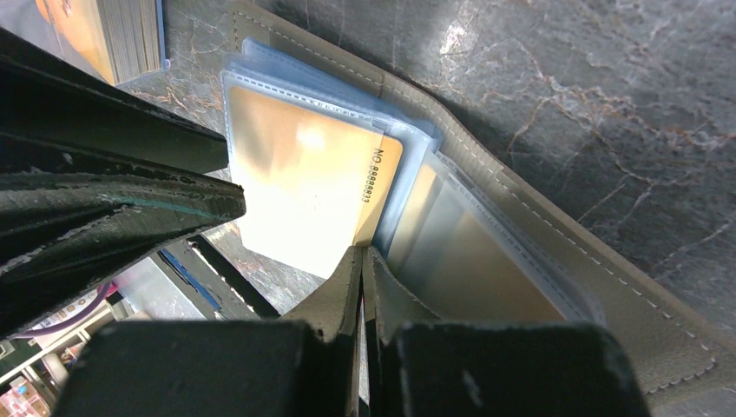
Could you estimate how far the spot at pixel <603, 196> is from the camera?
89 mm

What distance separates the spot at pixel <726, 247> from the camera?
79 mm

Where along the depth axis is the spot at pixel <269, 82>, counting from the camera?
117 mm

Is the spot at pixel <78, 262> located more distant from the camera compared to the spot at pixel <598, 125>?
yes

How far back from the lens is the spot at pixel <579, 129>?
85 mm

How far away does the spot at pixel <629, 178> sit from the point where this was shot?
84 mm

